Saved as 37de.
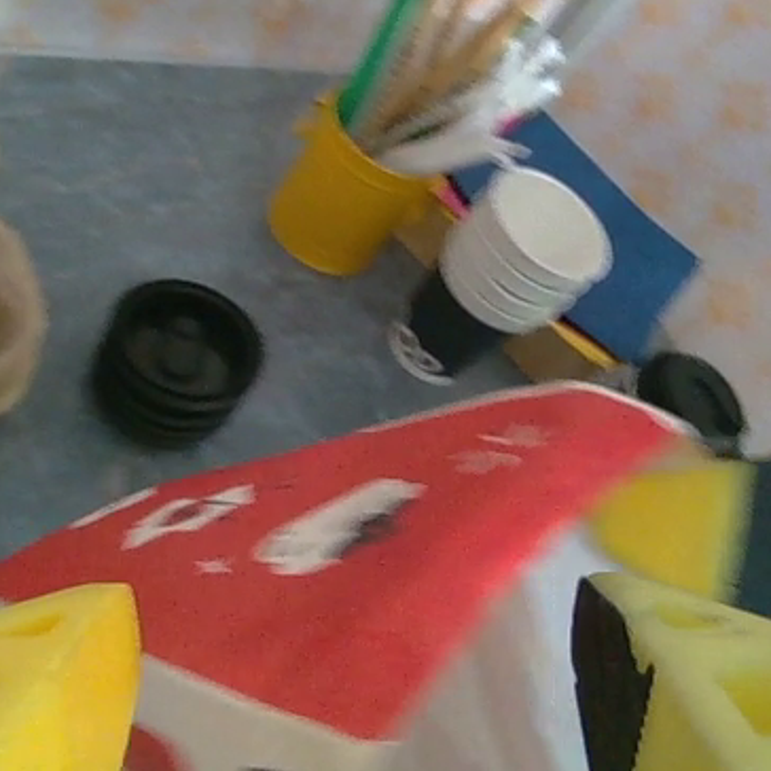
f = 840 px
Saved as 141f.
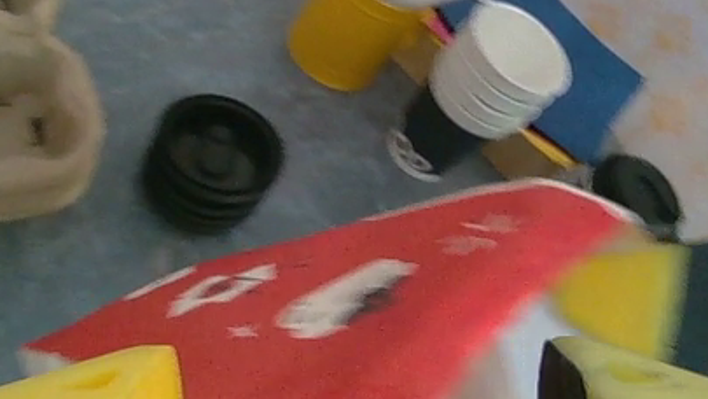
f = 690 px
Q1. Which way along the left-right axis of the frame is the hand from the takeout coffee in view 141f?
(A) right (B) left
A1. (B) left

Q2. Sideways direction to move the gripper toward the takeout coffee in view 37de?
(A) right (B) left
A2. (A) right

